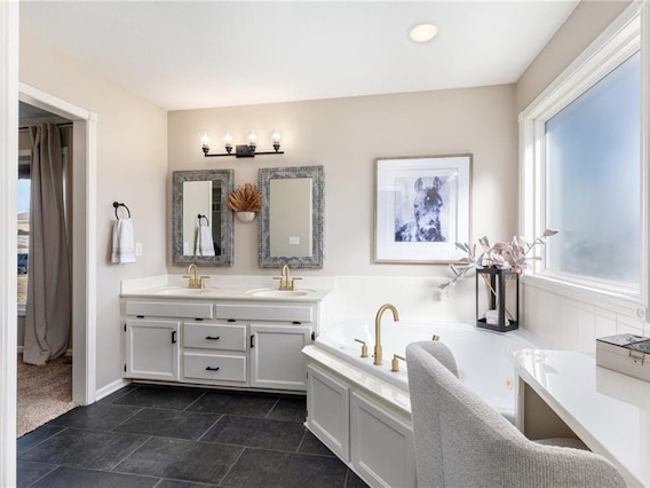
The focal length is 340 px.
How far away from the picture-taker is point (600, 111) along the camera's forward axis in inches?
69.5

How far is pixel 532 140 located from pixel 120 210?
3.35 metres

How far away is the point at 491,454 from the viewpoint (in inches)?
24.6

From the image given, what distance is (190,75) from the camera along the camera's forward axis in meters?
2.70

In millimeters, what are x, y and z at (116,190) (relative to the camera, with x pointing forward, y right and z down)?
(2841, -1720, -439)

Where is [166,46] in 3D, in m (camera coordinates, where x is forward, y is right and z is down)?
(2.32, -1.07, -1.34)

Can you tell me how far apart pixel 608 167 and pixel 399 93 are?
1750 millimetres

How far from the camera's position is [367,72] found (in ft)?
8.56

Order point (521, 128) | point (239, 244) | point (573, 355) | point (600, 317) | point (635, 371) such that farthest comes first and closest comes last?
point (239, 244) → point (521, 128) → point (600, 317) → point (573, 355) → point (635, 371)

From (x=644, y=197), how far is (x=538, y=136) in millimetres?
1412

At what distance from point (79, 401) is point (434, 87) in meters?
3.75

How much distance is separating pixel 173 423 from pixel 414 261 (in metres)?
2.19

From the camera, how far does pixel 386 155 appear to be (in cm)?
300

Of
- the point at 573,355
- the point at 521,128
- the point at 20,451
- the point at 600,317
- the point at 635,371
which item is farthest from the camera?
the point at 521,128

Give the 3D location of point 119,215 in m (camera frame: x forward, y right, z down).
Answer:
(2.88, -1.72, -0.23)

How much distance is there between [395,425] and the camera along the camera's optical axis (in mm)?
1518

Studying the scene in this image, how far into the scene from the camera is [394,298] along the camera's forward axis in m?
2.95

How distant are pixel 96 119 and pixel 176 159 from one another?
85 cm

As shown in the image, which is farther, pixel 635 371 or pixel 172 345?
pixel 172 345

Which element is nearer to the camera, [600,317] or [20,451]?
[600,317]

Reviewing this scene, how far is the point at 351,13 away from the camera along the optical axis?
75.9 inches

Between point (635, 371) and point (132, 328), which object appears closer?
point (635, 371)

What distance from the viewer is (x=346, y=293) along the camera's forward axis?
120 inches
